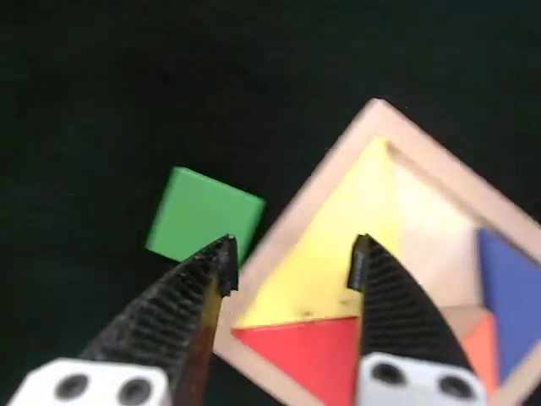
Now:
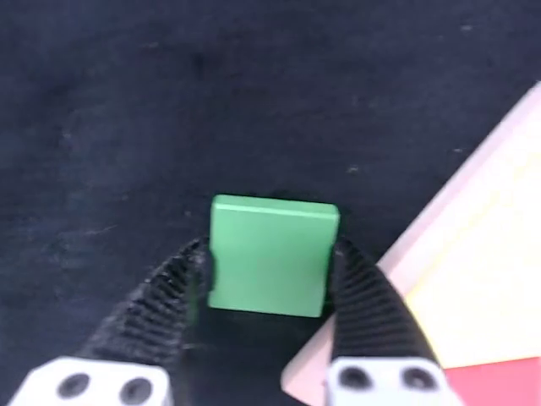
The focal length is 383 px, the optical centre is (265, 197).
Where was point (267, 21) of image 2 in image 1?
[205, 56]
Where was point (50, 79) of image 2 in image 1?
[51, 80]
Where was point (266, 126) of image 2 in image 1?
[199, 125]
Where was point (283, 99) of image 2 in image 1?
[212, 107]
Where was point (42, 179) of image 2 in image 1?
[28, 152]
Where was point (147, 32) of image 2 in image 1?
[125, 56]
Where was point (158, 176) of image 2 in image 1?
[116, 156]
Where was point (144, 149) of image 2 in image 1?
[109, 134]
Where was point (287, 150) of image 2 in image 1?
[213, 143]
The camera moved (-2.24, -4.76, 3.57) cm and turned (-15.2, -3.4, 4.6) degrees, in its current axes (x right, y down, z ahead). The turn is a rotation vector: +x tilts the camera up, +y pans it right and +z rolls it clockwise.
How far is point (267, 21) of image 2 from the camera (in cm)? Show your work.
Match in image 1: (205, 56)
Lens distortion: small
Without the rotation = (205, 56) rotated by (15.2, 3.4, -4.6) degrees = (204, -68)
Disparity in y = -68 - 21 = -89 px
Pixels from centre = -68 - 197 = -265 px
Depth = (focal length × move down - pixels from centre × move ahead) / disparity = (383 × (-4.76) - (-265) × 3.57) / (-89) = (-1823.08 - (-946.05)) / (-89) = -877.03 / (-89) = 9.9 cm
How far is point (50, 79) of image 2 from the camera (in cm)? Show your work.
Match in image 1: (51, 80)
Lens distortion: small
Without the rotation = (51, 80) rotated by (15.2, 3.4, -4.6) degrees = (43, -18)
Disparity in y = -18 - 79 = -97 px
Pixels from centre = -18 - 197 = -215 px
Depth = (focal length × move down - pixels from centre × move ahead) / disparity = (383 × (-4.76) - (-215) × 3.57) / (-97) = (-1823.08 - (-767.55)) / (-97) = -1055.53 / (-97) = 10.9 cm
